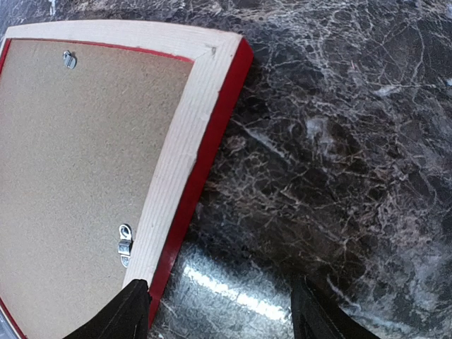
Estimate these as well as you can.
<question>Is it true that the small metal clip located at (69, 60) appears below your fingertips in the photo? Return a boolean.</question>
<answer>False</answer>
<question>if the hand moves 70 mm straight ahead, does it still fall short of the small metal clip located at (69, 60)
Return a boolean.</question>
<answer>True</answer>
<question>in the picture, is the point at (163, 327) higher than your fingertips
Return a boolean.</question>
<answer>False</answer>
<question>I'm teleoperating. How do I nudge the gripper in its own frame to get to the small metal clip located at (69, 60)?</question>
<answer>Left 4.5 in, up 3.9 in and forward 4.2 in</answer>
